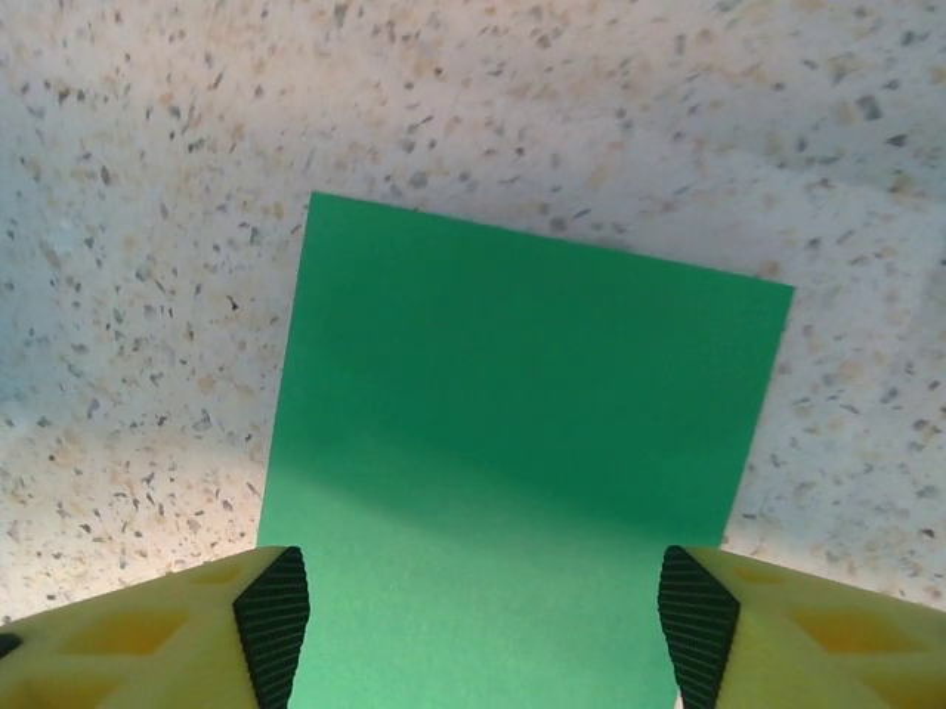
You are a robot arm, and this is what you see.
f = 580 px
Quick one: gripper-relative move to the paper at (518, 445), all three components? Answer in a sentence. To land the fingertips on the paper at (518, 445), translate the gripper 7 millimeters right, 3 millimeters up and 32 millimeters forward.
